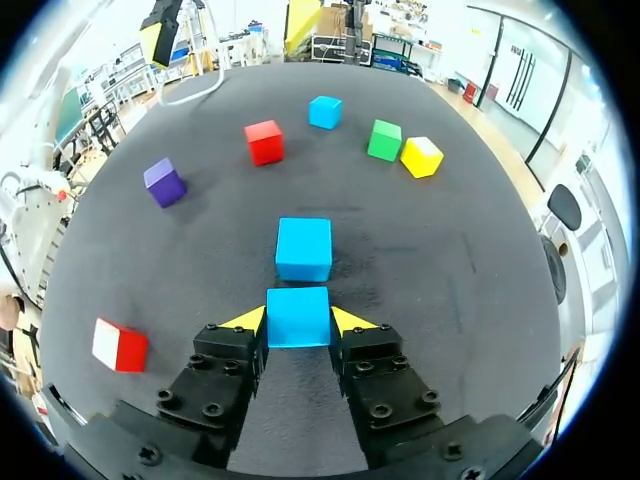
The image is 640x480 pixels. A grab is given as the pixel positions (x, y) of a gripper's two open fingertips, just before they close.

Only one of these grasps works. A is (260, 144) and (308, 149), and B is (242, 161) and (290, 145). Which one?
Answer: B

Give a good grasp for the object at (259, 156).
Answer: [[239, 155], [289, 142]]

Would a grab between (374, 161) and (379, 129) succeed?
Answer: Yes

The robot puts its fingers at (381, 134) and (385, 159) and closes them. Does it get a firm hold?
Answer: Yes

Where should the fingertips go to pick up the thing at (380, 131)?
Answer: [[361, 142], [402, 145]]

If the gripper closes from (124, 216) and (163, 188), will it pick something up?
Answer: No

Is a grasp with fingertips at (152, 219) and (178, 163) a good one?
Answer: Yes

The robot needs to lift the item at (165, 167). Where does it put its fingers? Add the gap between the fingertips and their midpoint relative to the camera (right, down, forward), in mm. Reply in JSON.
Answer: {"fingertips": [[147, 203], [189, 173]], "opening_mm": 52, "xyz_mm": [-134, -43, 170]}

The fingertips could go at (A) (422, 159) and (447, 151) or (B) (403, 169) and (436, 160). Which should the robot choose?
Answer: B

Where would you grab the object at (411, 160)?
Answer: [[403, 173], [443, 164]]

